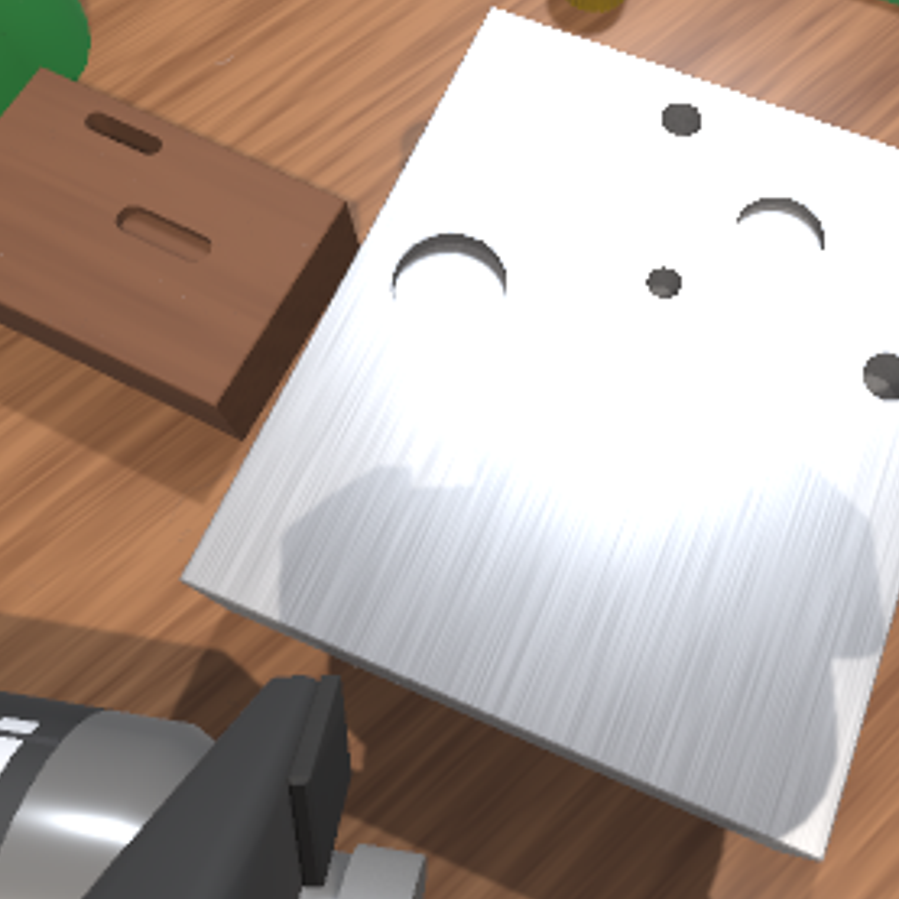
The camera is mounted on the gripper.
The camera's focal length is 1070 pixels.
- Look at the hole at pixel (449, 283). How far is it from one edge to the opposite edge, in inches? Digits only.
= 1.0
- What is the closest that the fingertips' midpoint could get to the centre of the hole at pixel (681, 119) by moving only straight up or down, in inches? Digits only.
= 5.8
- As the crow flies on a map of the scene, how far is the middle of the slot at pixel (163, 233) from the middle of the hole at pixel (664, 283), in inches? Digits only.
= 4.8
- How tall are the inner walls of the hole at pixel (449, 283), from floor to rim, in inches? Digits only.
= 0.2
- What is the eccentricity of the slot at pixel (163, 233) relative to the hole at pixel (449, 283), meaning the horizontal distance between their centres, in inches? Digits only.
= 2.9
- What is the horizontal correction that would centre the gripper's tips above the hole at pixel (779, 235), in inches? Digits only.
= 4.8
